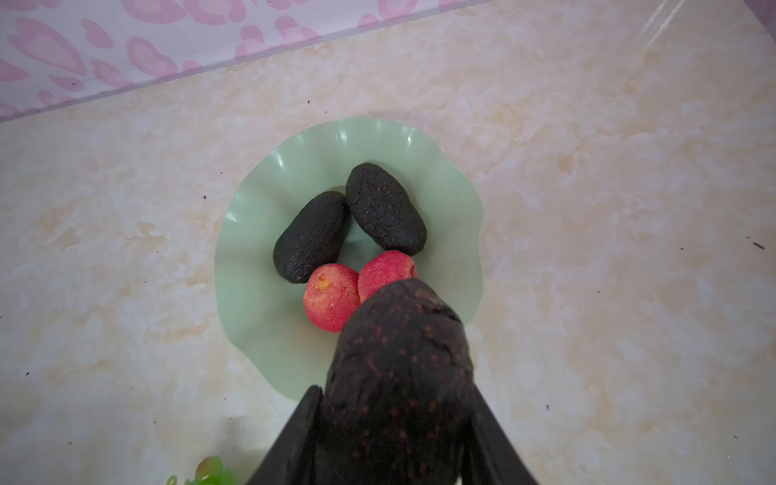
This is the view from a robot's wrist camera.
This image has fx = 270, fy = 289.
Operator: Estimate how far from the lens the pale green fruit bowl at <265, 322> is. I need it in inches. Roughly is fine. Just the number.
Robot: 9
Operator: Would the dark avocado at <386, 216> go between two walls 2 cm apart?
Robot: No
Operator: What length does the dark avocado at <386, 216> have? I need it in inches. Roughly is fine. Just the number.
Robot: 4
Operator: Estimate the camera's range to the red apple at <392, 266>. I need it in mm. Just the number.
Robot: 218
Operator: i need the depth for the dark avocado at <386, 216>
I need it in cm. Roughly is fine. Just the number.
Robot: 23
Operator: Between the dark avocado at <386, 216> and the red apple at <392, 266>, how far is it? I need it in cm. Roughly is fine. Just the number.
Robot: 4
